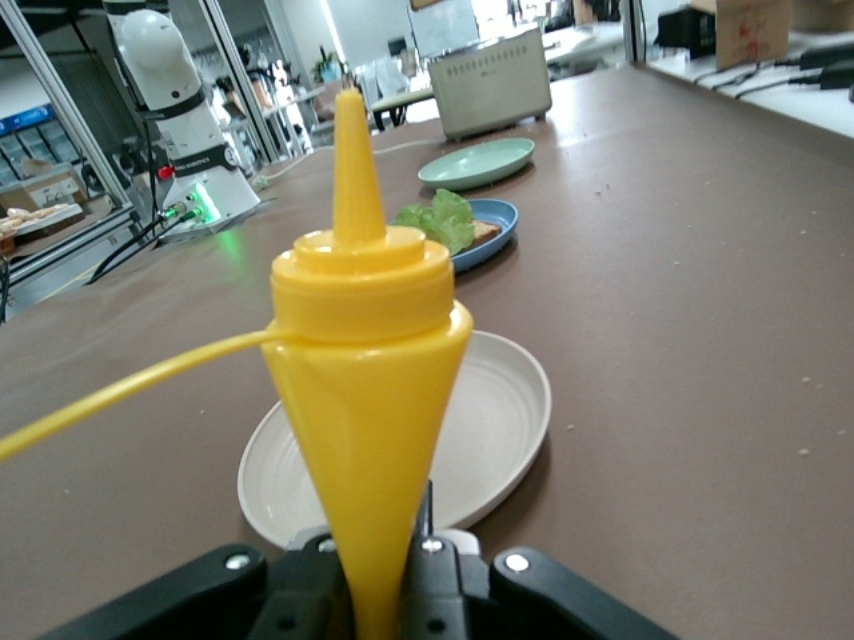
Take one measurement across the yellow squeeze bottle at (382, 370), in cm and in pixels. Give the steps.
True size ~ 3.8 cm
Opposite edges: (270, 344), (451, 387)
Apparent size = sqrt((451 - 270)**2 + (387 - 344)**2) = 186 px
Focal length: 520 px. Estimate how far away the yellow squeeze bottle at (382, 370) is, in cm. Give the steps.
Depth = focal length * true size / apparent size = 520 * 3.8 / 186 = 10.6 cm
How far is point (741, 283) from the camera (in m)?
0.393
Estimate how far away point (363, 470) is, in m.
0.106
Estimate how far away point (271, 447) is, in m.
0.343
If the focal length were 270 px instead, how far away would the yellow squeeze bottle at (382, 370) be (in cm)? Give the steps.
Depth = focal length * true size / apparent size = 270 * 3.8 / 186 = 5.5 cm
